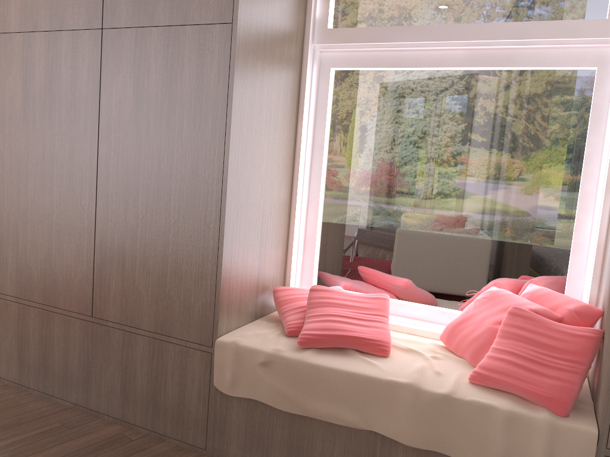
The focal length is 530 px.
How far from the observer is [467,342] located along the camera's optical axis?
212cm

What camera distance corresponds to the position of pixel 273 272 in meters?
2.60

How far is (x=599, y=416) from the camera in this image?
5.49 feet

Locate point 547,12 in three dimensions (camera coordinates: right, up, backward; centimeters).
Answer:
(101, 90, -219)

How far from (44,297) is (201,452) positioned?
3.62 feet

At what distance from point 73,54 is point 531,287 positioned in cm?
229

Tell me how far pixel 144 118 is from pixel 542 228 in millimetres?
1797

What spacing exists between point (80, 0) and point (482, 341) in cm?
227

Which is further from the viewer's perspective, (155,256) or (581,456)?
(155,256)

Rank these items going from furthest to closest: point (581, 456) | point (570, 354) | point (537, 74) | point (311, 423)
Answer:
point (537, 74) → point (311, 423) → point (570, 354) → point (581, 456)

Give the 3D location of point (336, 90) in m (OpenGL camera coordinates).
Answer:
(0.16, 0.70, -2.66)

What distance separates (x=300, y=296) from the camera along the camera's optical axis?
98.5 inches

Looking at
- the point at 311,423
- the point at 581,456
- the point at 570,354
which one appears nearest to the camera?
the point at 581,456

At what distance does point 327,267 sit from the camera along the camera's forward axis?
9.04 ft

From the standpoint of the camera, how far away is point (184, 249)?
88.1 inches

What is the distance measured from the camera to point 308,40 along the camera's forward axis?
2579mm

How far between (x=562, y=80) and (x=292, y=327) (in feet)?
5.11

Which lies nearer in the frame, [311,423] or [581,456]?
[581,456]

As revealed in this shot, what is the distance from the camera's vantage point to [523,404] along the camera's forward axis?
5.81ft

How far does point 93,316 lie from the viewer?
2.49 metres

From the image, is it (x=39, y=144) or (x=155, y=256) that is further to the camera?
(x=39, y=144)

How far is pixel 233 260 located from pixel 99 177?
753mm

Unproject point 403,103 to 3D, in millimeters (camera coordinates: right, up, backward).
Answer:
(472, 597, -2529)
